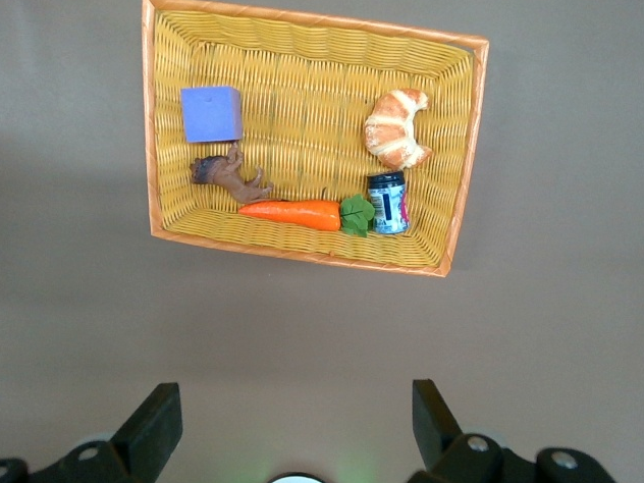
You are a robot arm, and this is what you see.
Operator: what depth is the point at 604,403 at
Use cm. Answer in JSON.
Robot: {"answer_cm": 60.3}
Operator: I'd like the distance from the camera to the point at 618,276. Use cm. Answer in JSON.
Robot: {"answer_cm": 55.4}
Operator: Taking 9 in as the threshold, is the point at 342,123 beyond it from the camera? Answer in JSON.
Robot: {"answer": true}
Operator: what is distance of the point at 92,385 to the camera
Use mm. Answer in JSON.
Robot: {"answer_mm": 639}
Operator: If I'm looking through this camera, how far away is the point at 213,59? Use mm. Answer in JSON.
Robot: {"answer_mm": 506}
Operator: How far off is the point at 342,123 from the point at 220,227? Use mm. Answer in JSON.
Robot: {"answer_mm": 215}
